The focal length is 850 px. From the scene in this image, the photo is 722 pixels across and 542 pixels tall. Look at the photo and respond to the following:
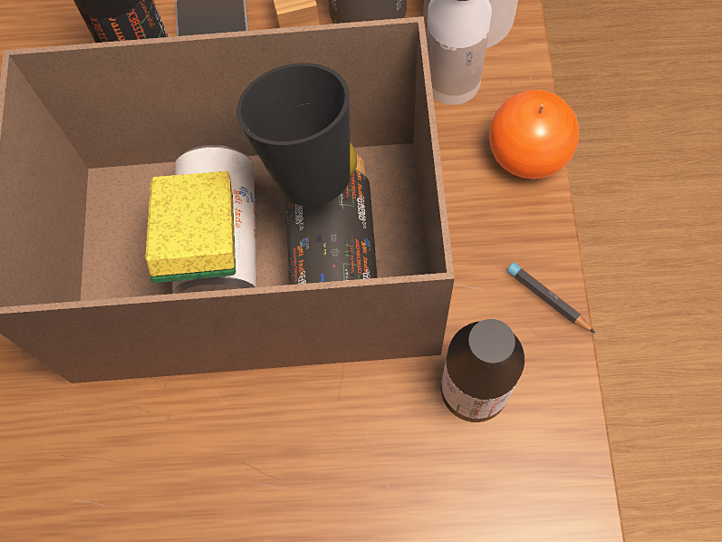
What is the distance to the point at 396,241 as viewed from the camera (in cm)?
71.8

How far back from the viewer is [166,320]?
56.0 cm

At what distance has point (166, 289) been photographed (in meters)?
0.709

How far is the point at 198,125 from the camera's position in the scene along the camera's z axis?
70.2cm

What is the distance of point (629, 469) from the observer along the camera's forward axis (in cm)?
153.7

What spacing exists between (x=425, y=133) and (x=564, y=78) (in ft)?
4.408

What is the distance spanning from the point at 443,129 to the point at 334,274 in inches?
8.05

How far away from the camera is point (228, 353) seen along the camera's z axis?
0.639 metres

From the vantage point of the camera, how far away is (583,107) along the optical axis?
71.77 inches

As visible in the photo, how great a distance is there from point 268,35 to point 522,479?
37.9cm

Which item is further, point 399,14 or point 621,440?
point 621,440

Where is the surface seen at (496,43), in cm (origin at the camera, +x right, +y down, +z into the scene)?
(12.7, -21.3, 79.2)

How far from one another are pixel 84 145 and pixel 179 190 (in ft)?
0.451

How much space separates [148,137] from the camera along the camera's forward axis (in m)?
0.714

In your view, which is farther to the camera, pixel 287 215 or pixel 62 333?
pixel 287 215

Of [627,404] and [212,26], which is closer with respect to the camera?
[212,26]

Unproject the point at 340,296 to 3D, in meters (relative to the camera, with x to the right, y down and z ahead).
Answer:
(-0.013, 0.017, 0.541)
